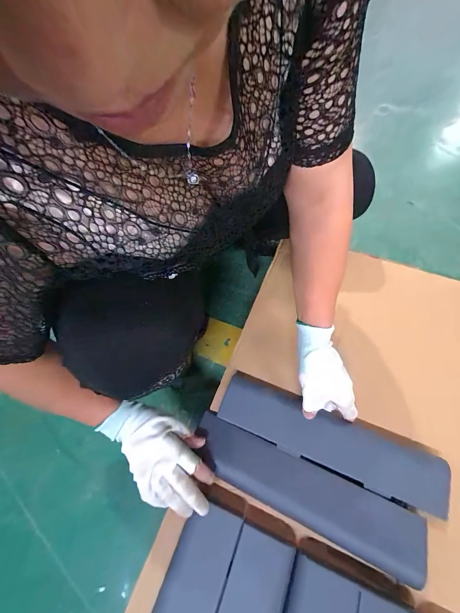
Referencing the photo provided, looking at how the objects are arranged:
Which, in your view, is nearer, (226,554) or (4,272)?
(4,272)

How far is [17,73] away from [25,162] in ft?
0.136

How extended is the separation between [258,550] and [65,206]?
43.9cm

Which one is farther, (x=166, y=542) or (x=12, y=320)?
(x=166, y=542)

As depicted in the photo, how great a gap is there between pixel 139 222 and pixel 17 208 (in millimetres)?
74

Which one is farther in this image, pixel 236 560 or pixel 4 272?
pixel 236 560

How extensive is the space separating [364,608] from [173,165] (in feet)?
1.691

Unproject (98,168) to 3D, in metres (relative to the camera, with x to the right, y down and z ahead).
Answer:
(-0.088, -0.093, 0.173)

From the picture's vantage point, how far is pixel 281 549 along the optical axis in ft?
1.093

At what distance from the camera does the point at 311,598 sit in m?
0.311

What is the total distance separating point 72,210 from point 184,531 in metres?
0.424

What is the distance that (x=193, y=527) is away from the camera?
35.6 centimetres

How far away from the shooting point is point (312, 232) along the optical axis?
33.7 centimetres

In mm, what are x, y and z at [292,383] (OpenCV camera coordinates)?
(105, 129, 435)

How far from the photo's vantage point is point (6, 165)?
0.143 metres

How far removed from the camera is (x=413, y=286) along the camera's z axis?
515 mm

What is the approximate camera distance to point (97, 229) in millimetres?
185

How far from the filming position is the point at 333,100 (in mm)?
220

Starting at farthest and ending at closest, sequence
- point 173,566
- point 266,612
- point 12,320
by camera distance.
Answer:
1. point 173,566
2. point 266,612
3. point 12,320

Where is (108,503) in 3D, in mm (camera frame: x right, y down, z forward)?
(-232, 376, 490)

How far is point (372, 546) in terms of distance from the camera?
0.321 m

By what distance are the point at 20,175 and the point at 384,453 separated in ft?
1.661

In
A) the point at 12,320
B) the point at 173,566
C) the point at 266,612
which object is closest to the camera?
the point at 12,320
